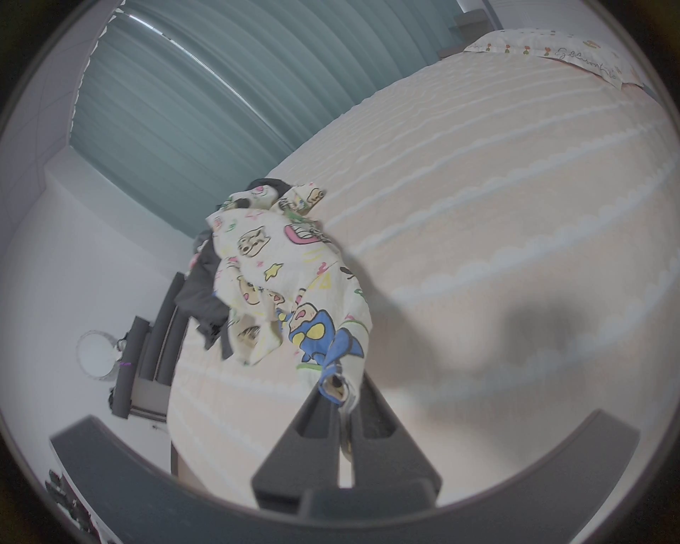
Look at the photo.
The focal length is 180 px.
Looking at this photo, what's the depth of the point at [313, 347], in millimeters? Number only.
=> 107
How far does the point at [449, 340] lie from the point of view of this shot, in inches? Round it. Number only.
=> 4
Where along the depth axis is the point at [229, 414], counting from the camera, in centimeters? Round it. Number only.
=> 21
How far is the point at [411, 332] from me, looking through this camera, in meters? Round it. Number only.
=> 0.13
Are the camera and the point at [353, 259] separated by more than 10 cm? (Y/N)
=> Y
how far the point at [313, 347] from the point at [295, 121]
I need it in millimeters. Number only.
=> 1517
